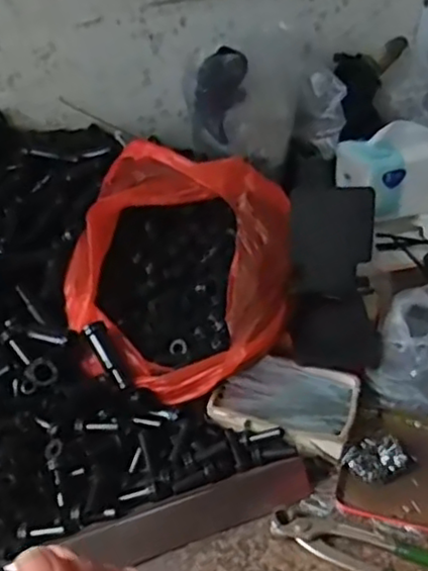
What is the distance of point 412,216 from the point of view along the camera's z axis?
2.748 ft

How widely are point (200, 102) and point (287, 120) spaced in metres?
0.108

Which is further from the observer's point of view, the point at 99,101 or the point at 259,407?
the point at 99,101

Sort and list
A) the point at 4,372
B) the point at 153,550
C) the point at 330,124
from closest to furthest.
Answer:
the point at 153,550
the point at 4,372
the point at 330,124

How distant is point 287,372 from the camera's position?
0.625m

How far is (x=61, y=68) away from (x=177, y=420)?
1.552 feet

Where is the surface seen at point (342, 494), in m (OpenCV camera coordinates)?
(0.111, 0.180, 0.551)

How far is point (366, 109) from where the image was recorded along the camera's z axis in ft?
2.761

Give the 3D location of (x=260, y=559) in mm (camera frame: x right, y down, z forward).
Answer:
(38, 219, 510)

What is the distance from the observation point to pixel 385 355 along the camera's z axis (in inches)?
24.84

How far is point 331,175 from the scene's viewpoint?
0.867 m

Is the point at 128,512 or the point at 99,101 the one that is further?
the point at 99,101

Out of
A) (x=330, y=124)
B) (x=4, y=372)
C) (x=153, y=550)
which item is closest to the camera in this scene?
(x=153, y=550)

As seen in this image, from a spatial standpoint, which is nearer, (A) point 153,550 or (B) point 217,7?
(A) point 153,550

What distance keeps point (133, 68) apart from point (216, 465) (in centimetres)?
52.6

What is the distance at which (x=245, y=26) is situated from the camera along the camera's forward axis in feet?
2.845

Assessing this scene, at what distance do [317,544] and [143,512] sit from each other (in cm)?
14.1

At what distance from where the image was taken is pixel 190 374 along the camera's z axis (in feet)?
1.929

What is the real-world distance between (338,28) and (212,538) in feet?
2.264

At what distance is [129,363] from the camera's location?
23.44 inches

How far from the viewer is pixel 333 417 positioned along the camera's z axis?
59.4cm

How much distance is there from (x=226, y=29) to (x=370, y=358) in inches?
18.65

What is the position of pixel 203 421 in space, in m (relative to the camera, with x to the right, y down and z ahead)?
(-0.009, 0.123, 0.581)
